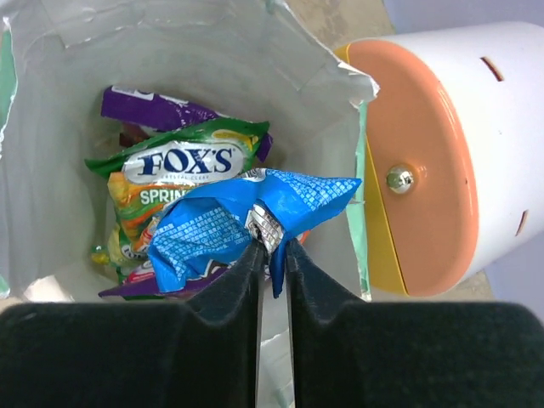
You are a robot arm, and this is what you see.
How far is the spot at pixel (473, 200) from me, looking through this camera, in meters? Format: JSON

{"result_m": 0.213}

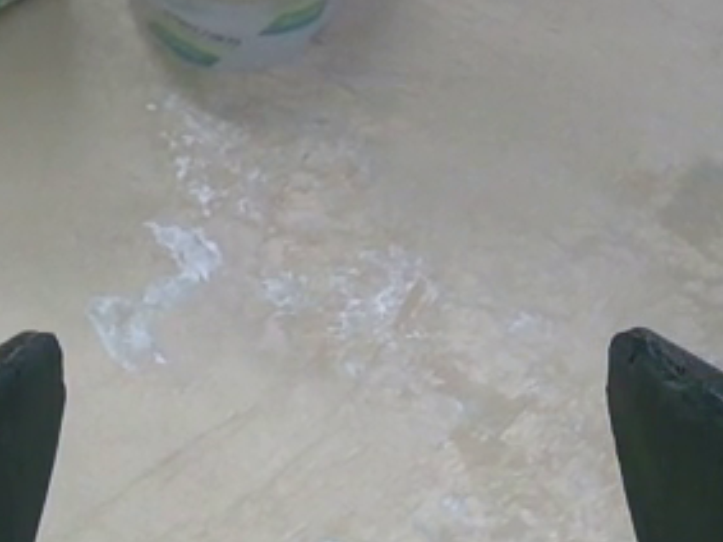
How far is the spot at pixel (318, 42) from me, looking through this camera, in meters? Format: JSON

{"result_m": 0.417}

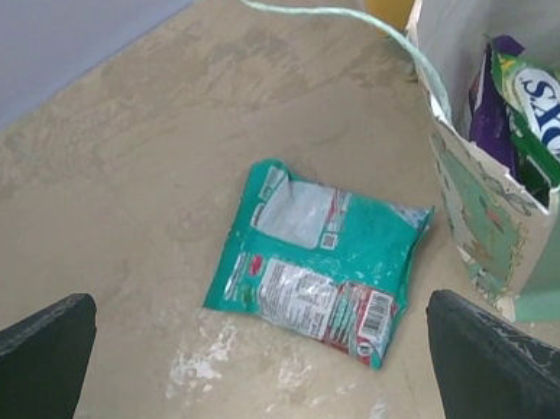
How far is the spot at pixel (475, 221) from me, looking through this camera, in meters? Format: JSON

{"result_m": 0.304}

